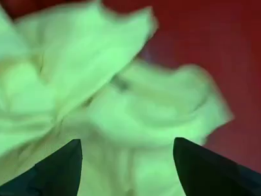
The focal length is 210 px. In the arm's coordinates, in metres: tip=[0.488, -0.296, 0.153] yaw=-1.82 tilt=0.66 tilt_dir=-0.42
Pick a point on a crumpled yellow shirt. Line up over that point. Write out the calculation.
Crumpled yellow shirt: pixel (62, 102)
Going straight down, the gripper lands at: (100, 166)
Offset right in the picture ≈ -0.046 m
Offset up in the picture ≈ 0.069 m
Picture right, in the arm's axes = (cos(yaw), sin(yaw)) = (cos(-1.82), sin(-1.82)) = (-0.247, -0.969)
Picture up, in the arm's axes = (-sin(yaw), cos(yaw)) = (0.969, -0.247)
Move = offset right × picture right + offset up × picture up = -0.046 × (-0.247, -0.969) + 0.069 × (0.969, -0.247) = (0.078, 0.028) m
Goal = tip + move = (0.488, -0.296) + (0.078, 0.028) = (0.566, -0.268) m
Length of the move = √(0.078² + 0.028²) = 0.083 m
Lined up before moving (within 0.02 m)? 0.083 ≥ 0.02, so no
